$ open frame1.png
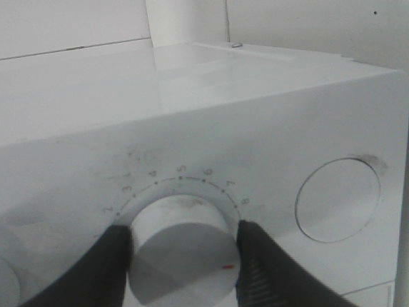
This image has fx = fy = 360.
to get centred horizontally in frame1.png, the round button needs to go left.
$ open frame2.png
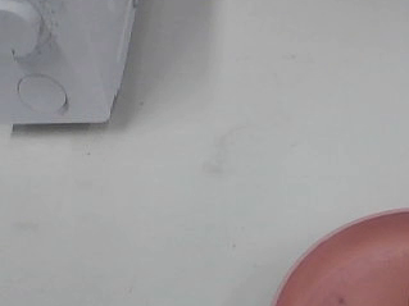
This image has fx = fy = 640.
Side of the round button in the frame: left.
